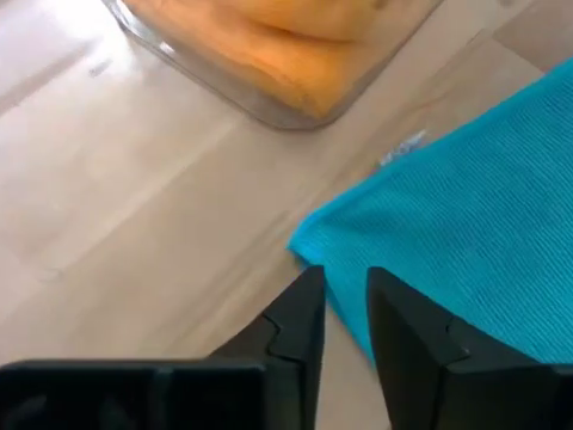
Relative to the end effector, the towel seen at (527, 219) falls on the right.
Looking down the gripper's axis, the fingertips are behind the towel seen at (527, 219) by 5.7 centimeters.
